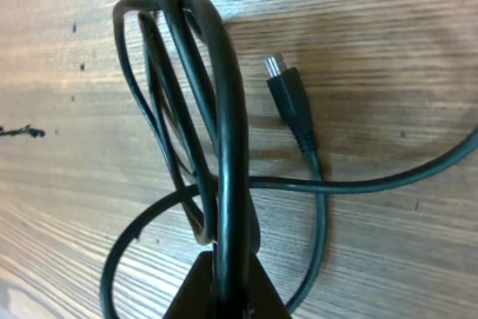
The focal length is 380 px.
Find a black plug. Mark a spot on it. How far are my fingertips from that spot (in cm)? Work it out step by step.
Where the fingertips would meet: at (228, 269), depth ≈ 9.5 cm
Black plug: at (284, 82), depth ≈ 18.9 cm
Forward = object depth - fingertip depth = 18.9 - 9.5 = 9.4 cm
Right of the fingertips ≈ 2.7 cm
Down from the fingertips ≈ -5.8 cm
Straight-line distance = sqrt(forward^2 + right^2 + down^2) = sqrt(9.4^2 + 2.7^2 + (-5.8)^2) = 11.4 cm
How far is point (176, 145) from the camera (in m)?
0.248
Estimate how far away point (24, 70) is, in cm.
34.3
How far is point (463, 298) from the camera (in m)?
0.169
